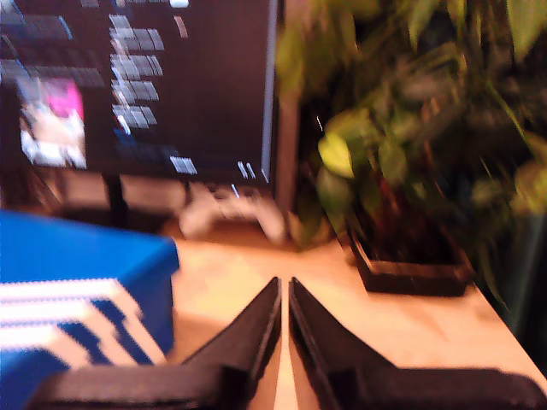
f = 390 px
pixel (89, 149) depth (from camera)	49.9 centimetres.
estimated depth of pixel (36, 322)	22.6 centimetres.
sensor-to-pixel (414, 272) distance	45.5 centimetres.
camera-to-pixel (501, 147) distance	38.8 centimetres.
pixel (414, 272) → pixel (36, 322) length	37.7 centimetres.
farther from lens, pixel (59, 325) or pixel (325, 174)	Pixel (325, 174).
pixel (236, 156) depth from viewpoint	46.8 centimetres.
